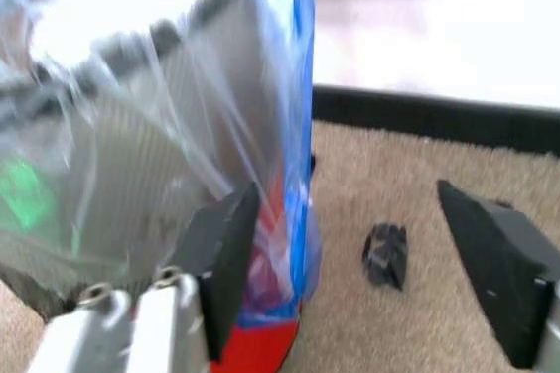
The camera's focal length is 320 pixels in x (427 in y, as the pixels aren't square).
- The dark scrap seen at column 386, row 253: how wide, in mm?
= 51
